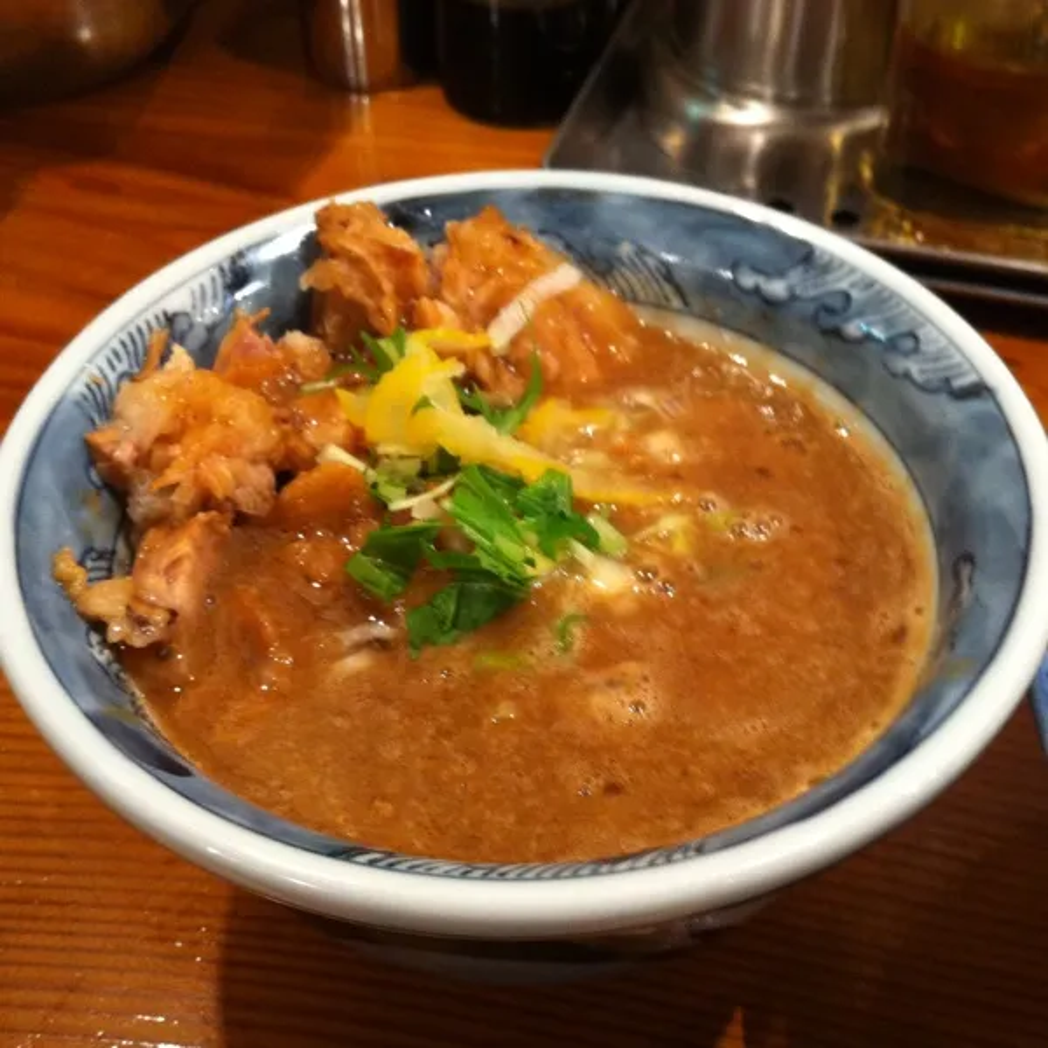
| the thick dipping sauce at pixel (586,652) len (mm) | 113 |
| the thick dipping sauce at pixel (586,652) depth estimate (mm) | 279 |
